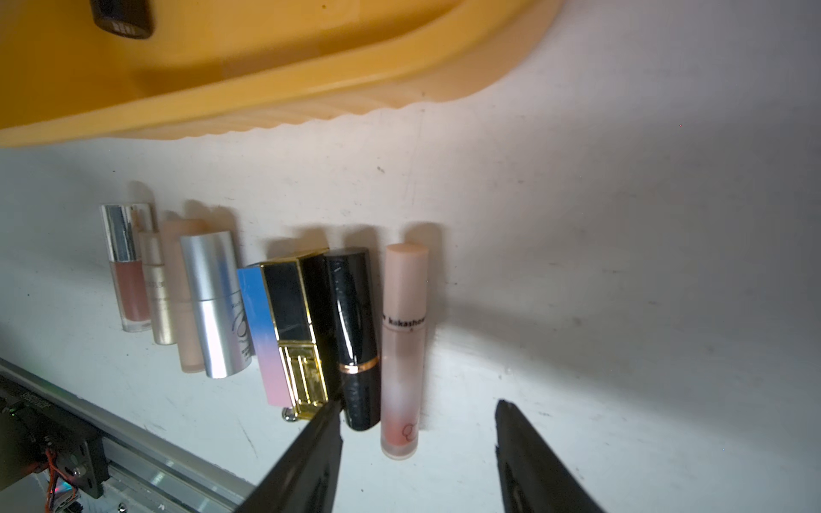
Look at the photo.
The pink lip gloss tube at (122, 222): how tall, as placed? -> 1.9 centimeters.
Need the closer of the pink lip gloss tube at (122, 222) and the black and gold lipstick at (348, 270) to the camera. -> The black and gold lipstick.
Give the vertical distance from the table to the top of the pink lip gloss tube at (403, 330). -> 1.7 centimeters.
